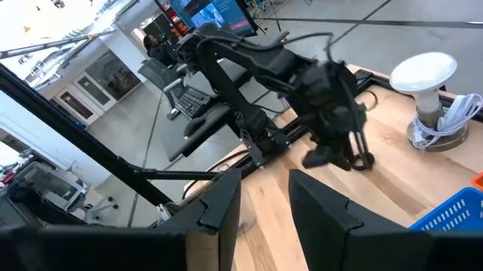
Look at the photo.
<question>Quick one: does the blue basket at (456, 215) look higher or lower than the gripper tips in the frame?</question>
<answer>lower</answer>
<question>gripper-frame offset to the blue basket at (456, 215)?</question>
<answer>right by 31.4 centimetres, down by 18.5 centimetres, forward by 20.6 centimetres</answer>
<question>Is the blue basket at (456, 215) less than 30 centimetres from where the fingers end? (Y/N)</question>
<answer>N</answer>
